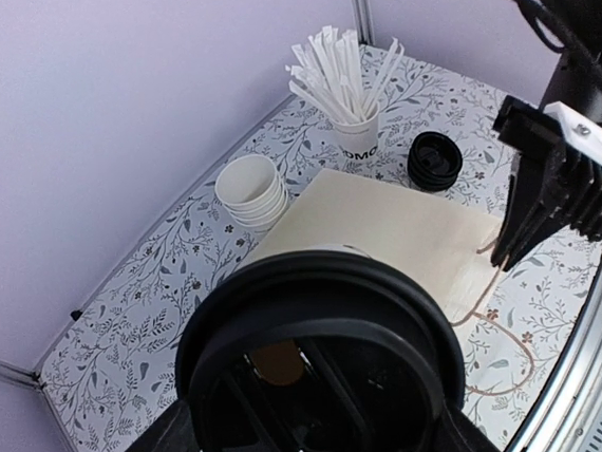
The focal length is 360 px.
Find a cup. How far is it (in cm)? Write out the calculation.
Pixel: (357, 138)
Edge pixels: (338, 142), (378, 129)
Size in the image = sqrt((378 - 338)^2 + (142 - 129)^2) = 42 px
Actual size: about 7.2 cm
Depth = focal length * actual size / size in the image = 360 * 7.2 / 42 = 61.7 cm
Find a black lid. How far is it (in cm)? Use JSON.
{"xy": [319, 362], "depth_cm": 9.1}
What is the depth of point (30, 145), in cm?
42.9
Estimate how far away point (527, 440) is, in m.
0.364
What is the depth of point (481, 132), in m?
0.627
